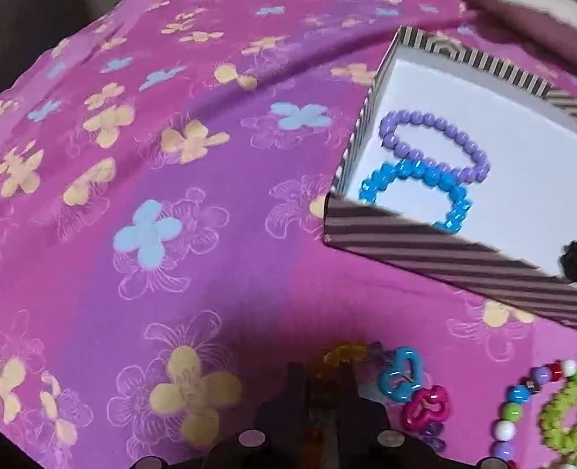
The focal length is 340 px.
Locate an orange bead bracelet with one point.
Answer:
(339,352)

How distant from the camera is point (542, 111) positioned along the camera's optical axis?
0.784 feet

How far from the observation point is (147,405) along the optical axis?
12.0 centimetres

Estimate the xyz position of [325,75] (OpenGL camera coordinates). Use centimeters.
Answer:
(2.7, 13.2, -25.3)

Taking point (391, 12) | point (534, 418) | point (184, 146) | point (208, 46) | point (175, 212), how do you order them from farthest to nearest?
point (391, 12) > point (208, 46) > point (184, 146) > point (175, 212) > point (534, 418)

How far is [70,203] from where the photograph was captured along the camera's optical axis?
0.172 metres

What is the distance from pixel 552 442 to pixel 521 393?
0.112 feet

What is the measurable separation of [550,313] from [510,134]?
157 mm

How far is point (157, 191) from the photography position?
0.184 m

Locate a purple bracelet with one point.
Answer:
(432, 140)

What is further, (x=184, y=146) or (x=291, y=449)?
(x=184, y=146)

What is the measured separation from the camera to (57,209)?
17.3 centimetres

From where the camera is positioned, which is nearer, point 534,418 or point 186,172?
point 534,418

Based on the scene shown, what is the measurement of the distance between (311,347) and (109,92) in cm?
28.9

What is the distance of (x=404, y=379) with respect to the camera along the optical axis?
0.401 ft

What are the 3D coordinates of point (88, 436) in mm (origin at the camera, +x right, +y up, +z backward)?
(-94, -84, -110)

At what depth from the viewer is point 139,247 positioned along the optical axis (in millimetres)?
163

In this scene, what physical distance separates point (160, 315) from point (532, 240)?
20.8cm

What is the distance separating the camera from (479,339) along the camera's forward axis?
0.434 ft

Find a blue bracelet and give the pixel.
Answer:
[432, 178]
